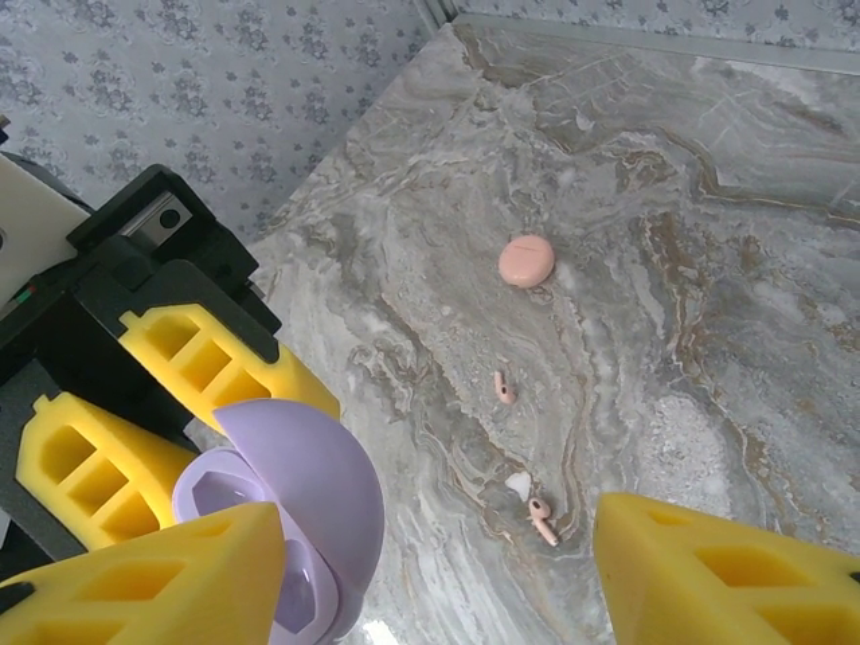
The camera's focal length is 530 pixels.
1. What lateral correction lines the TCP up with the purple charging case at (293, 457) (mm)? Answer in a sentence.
The sideways correction needed to align the end effector with the purple charging case at (293, 457) is 27 mm left.
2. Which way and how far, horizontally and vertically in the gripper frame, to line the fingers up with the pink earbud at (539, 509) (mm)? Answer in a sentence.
To center the pink earbud at (539, 509) on the tool axis, the gripper moves 73 mm right and 196 mm down.
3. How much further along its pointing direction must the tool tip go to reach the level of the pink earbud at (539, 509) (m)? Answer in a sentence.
Only counting the approach direction, the pink earbud at (539, 509) is forward of the fingertip plane by 0.199 m.
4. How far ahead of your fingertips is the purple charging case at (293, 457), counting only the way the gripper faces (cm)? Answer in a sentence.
Along the gripper's pointing direction, the purple charging case at (293, 457) lies ahead of the fingertips by 1.1 cm.
